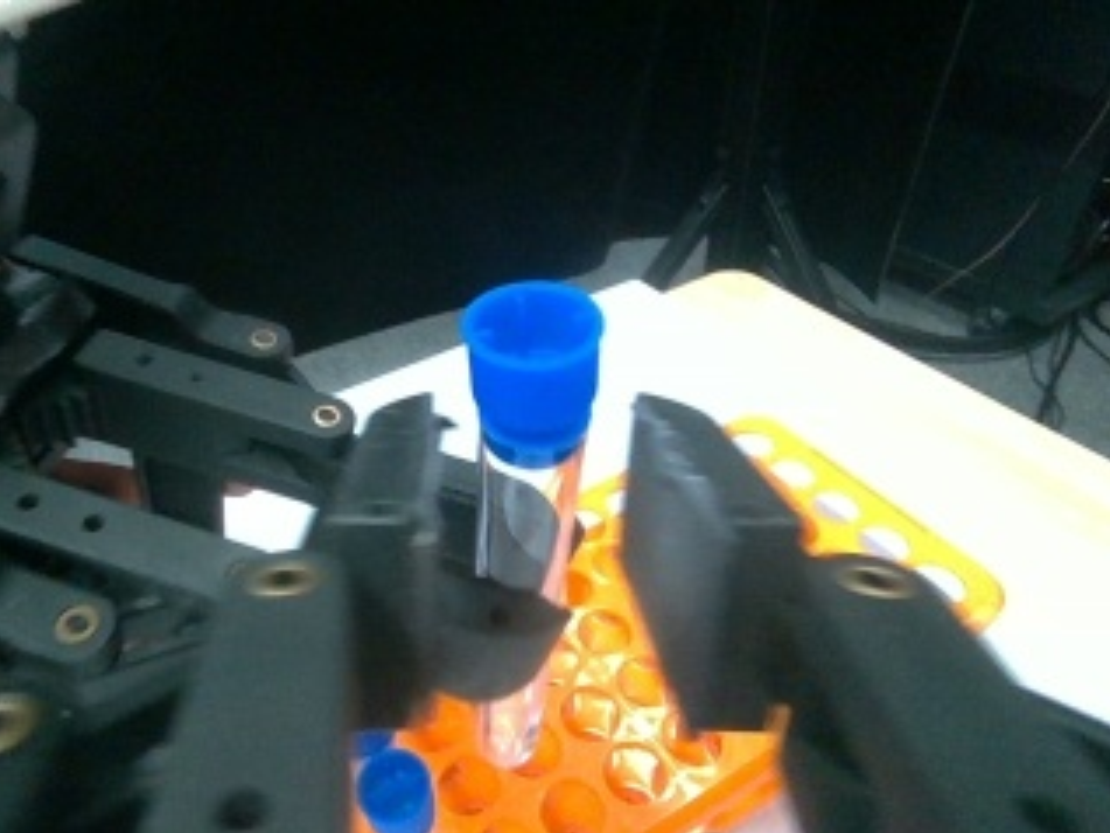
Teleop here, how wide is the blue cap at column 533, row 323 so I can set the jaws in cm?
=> 1.4 centimetres
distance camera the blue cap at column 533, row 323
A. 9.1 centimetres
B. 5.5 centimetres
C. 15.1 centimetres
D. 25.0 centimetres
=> A
